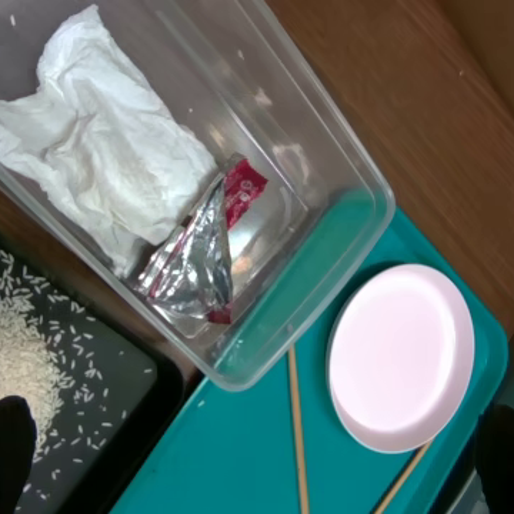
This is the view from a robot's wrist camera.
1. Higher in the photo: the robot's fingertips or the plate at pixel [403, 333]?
the plate at pixel [403, 333]
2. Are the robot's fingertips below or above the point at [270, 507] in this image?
above
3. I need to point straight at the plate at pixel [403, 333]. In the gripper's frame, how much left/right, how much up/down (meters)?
right by 0.150, down by 0.205
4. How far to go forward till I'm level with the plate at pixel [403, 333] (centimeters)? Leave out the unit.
32.2
